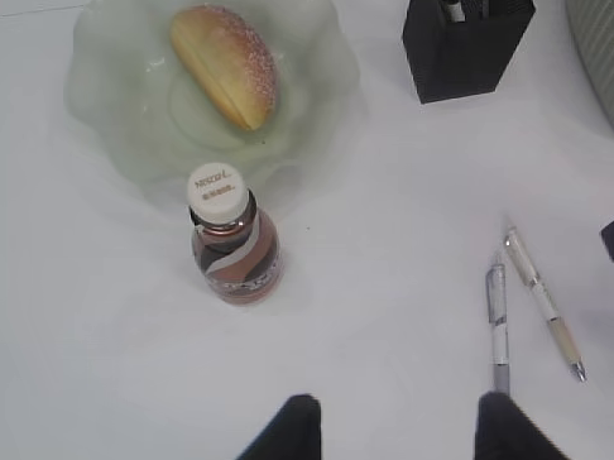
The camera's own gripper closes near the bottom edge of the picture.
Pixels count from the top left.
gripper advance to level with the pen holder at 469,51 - 422 millimetres
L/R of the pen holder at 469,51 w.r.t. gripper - Right
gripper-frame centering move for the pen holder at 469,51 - 59 millimetres right and 61 millimetres up
